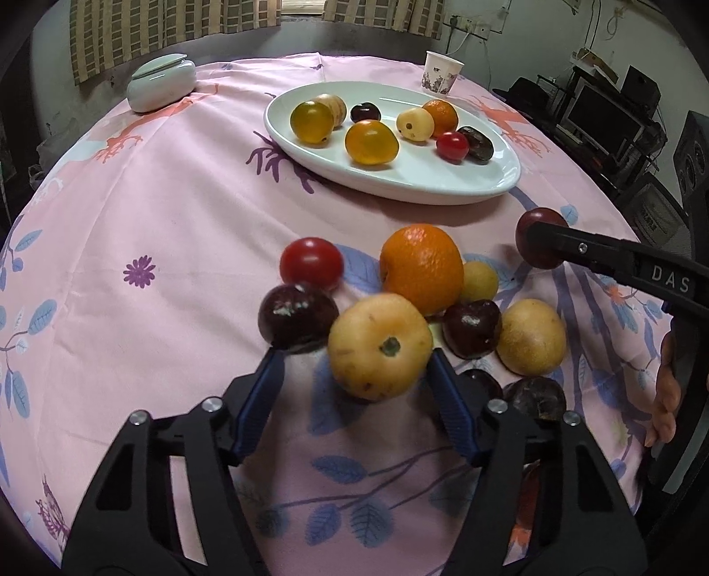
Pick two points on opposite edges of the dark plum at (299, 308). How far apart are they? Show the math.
True size ≈ 3.0 cm
Edge pixels: (281, 349), (310, 285)
Size in pixels = √((310 − 281)² + (349 − 285)²) = 70 px
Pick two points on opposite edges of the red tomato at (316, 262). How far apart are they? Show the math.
True size ≈ 3.2 cm
Edge pixels: (280, 256), (344, 268)
Size in pixels = √((344 − 280)² + (268 − 256)²) = 65 px
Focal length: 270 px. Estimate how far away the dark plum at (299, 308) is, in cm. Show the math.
Distance = focal length × true size ÷ size in pixels = 270 × 3.0 ÷ 70 = 11.6 cm
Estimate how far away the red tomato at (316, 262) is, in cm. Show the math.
Distance = focal length × true size ÷ size in pixels = 270 × 3.2 ÷ 65 = 13.3 cm
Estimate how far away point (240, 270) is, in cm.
14.8
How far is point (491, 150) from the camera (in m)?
0.232
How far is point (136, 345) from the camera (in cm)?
11.0
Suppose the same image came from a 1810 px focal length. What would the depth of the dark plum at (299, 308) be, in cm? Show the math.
Distance = focal length × true size ÷ size in pixels = 1810 × 3.0 ÷ 70 = 77.6 cm
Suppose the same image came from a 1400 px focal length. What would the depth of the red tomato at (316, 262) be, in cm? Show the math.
Distance = focal length × true size ÷ size in pixels = 1400 × 3.2 ÷ 65 = 68.9 cm
